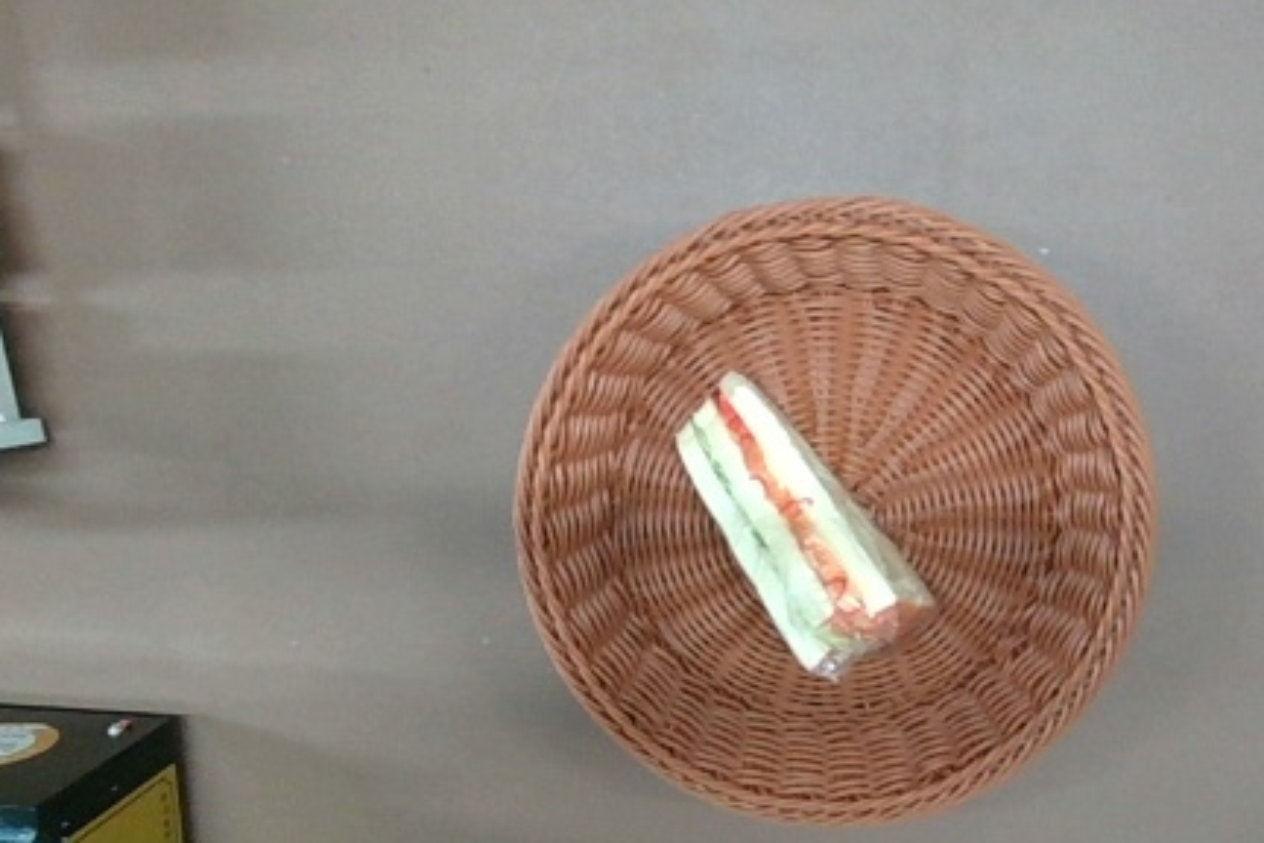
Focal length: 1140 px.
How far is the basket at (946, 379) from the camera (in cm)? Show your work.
Physical size ≈ 29.2 cm
Edges: (516, 512), (1151, 512)
Apparent size = 1151 − 516 = 635 px
Distance from the camera = focal length × physical size ÷ apparent size = 1140 × 29.2 ÷ 635 = 52.4 cm
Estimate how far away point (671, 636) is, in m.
0.583
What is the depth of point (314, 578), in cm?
59.7
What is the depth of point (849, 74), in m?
0.528
